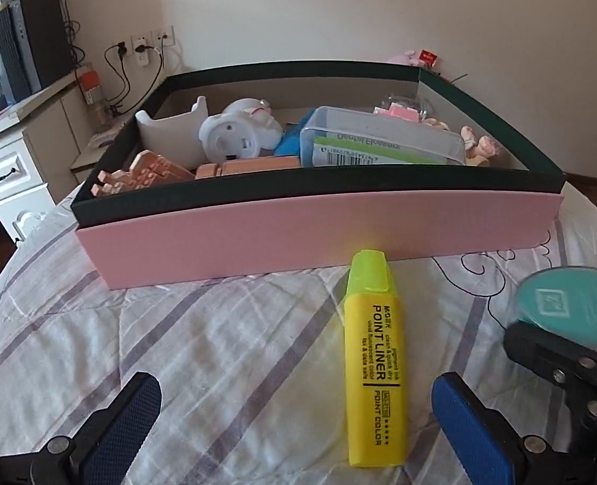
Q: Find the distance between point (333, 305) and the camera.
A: Approx. 15.5 centimeters
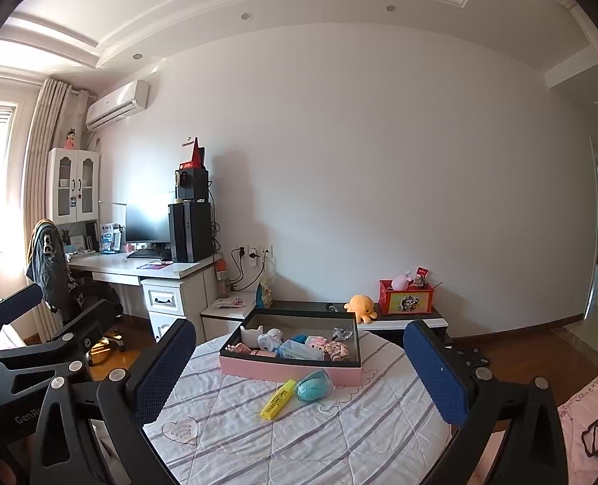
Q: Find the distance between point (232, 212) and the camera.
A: Approx. 169.8 centimeters
